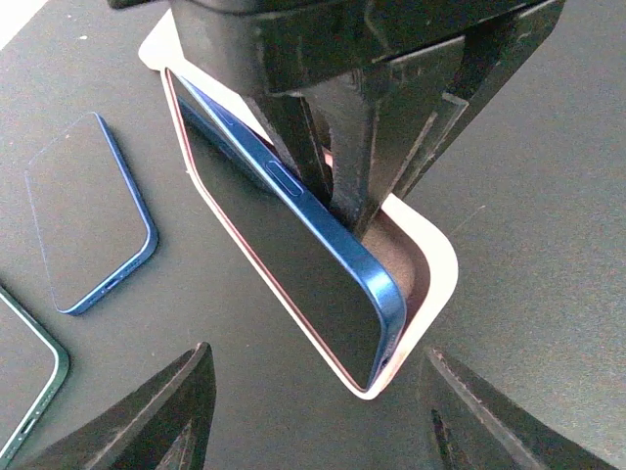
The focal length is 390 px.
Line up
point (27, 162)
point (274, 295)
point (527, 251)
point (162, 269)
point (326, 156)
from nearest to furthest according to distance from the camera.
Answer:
point (326, 156), point (527, 251), point (274, 295), point (162, 269), point (27, 162)

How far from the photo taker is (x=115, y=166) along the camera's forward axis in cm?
24.8

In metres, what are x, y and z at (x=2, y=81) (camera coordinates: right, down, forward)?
(-0.321, -0.160, 0.391)

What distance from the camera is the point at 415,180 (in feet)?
0.341

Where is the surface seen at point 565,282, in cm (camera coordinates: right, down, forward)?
(9.0, 1.6, 13.6)

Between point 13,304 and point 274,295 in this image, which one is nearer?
point 274,295

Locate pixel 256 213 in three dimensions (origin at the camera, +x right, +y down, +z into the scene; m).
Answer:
(-0.020, -0.008, 0.136)

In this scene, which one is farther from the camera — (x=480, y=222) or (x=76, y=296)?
(x=76, y=296)

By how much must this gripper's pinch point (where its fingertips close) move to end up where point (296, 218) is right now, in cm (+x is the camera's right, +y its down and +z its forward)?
(-0.5, -3.8, 1.1)

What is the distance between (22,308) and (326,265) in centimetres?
22.0

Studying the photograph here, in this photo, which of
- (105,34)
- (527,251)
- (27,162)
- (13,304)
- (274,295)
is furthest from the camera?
(105,34)

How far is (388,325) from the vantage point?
0.309 feet

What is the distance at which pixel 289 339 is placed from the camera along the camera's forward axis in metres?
0.165

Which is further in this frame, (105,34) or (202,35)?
(105,34)

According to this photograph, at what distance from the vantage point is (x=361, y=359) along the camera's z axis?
0.386 feet

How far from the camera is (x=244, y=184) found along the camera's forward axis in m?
0.134

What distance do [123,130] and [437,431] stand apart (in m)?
0.284

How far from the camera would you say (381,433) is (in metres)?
0.137

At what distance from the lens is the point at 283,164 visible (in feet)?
0.383

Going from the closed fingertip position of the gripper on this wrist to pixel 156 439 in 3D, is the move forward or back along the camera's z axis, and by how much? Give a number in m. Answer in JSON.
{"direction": "back", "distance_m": 0.036}

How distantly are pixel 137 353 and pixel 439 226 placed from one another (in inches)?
6.16

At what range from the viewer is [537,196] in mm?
152

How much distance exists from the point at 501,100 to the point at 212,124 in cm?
13.2

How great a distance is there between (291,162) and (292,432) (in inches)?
4.10

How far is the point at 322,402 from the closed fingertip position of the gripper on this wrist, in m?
0.062

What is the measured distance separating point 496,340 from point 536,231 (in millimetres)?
45

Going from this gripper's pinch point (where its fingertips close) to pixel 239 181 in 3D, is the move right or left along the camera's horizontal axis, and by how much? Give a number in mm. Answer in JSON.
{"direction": "left", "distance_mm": 27}
